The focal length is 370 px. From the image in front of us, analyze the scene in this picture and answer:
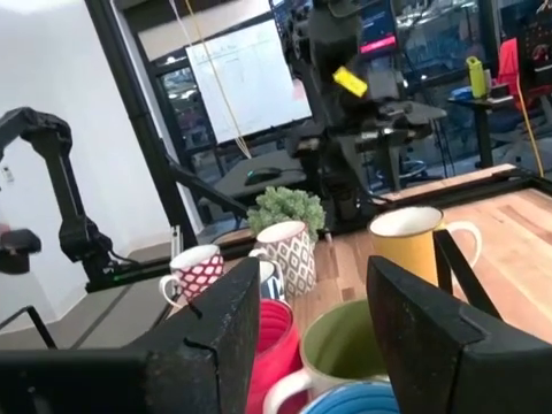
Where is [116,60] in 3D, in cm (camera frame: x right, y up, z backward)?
(-30.5, 28.1, -71.6)

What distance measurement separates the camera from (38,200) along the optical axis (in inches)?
119.09

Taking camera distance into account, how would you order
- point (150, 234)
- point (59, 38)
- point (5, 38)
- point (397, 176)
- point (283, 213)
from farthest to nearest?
point (150, 234) > point (59, 38) > point (5, 38) > point (283, 213) > point (397, 176)

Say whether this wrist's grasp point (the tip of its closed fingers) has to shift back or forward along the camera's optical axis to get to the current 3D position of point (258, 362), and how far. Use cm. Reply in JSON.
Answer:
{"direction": "forward", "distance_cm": 14.2}

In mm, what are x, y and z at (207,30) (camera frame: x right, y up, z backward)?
(-587, 1519, -3201)

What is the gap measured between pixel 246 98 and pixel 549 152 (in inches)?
103.29

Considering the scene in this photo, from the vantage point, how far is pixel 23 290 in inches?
115.51

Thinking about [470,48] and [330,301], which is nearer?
[330,301]

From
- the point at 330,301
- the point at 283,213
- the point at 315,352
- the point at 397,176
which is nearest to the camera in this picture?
the point at 315,352

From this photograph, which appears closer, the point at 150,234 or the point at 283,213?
the point at 283,213

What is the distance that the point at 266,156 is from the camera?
1.533 metres

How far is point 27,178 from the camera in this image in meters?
2.953

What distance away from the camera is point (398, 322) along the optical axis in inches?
3.27

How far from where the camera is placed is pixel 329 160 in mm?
466

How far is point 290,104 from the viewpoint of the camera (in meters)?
3.182

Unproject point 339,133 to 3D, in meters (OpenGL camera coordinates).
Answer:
(0.077, 0.087, -0.445)

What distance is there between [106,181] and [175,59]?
125.8cm

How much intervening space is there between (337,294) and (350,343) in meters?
0.264

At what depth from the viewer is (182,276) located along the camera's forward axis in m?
0.588

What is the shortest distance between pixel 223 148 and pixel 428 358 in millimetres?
3477

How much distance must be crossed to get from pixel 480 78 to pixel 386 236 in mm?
2489

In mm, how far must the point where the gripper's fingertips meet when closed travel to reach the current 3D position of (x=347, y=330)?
227

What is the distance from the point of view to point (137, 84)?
745mm

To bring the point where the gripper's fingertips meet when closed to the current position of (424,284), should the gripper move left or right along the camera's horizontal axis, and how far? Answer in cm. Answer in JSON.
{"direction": "right", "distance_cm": 2.1}

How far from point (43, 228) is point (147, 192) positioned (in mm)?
889

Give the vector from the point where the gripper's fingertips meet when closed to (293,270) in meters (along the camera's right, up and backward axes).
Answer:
(0.016, -0.083, -0.484)

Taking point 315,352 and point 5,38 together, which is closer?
point 315,352
